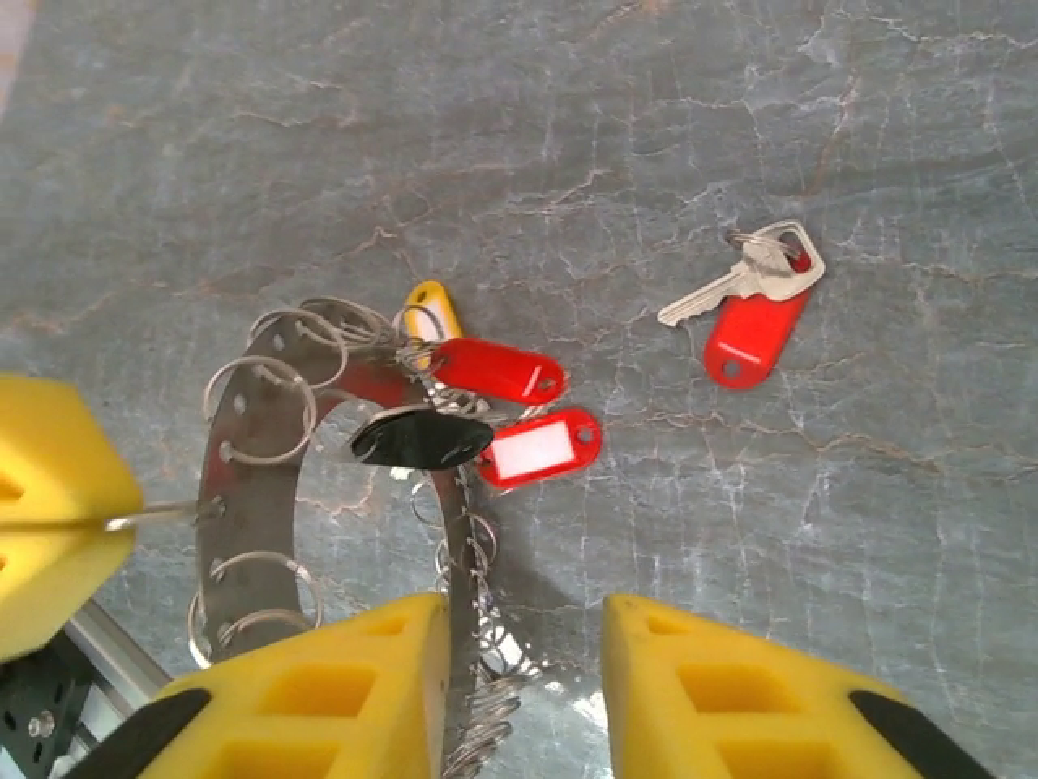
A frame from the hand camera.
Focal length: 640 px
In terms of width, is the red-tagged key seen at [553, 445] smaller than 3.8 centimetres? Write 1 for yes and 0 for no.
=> 1
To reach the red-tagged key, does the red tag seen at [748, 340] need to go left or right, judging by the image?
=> left
